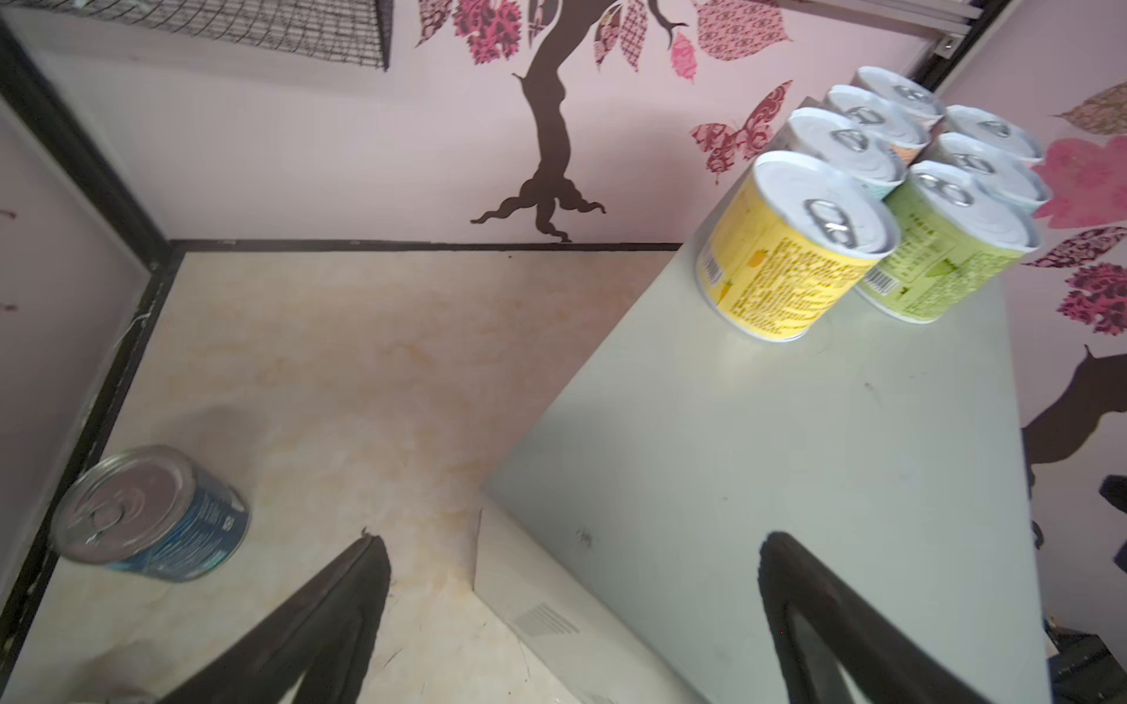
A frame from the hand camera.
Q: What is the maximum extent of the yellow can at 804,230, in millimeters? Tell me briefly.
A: The actual length of the yellow can at 804,230 is close to 97 mm.
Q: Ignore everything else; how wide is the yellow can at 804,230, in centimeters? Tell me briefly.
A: To grasp the yellow can at 804,230, the gripper must open about 6.9 cm.
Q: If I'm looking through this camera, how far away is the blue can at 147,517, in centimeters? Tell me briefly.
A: In this image, the depth of the blue can at 147,517 is roughly 31.2 cm.
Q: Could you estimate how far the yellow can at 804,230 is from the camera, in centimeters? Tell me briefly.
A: The z-distance from the camera to the yellow can at 804,230 is 17.4 cm.
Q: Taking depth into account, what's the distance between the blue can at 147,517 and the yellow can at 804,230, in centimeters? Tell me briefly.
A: Going straight from the blue can at 147,517 to the yellow can at 804,230 covers 49.3 cm.
